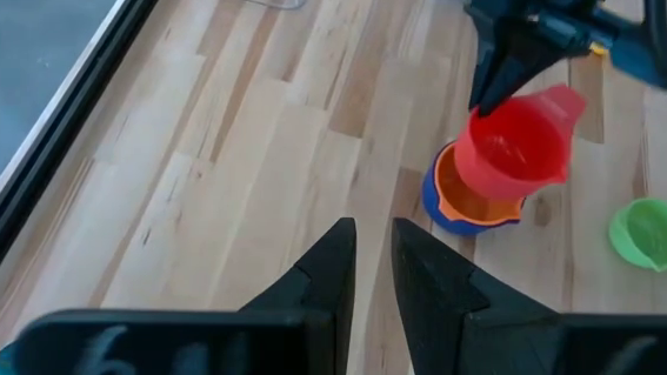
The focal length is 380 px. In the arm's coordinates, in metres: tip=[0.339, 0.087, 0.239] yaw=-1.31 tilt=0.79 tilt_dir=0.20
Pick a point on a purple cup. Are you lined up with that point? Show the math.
Purple cup: at (445, 216)
Where the gripper would land if it went straight down: (339, 312)
Gap right in the image ~ 0.090 m
Gap up in the image ~ 0.074 m
Image right, in the arm's axes = (cos(yaw), sin(yaw)) = (cos(-1.31), sin(-1.31)) = (0.258, -0.966)
Image up, in the arm's axes = (-sin(yaw), cos(yaw)) = (0.966, 0.258)
Move = gap right * image right + gap up * image up = 0.090 * (0.258, -0.966) + 0.074 * (0.966, 0.258) = (0.095, -0.068) m
Goal = tip + move = (0.339, 0.087) + (0.095, -0.068) = (0.434, 0.019) m
Distance to move = sqrt(0.095**2 + (-0.068)**2) = 0.117 m
Lined up (within 0.02 m)? 0.117 >= 0.02, so no
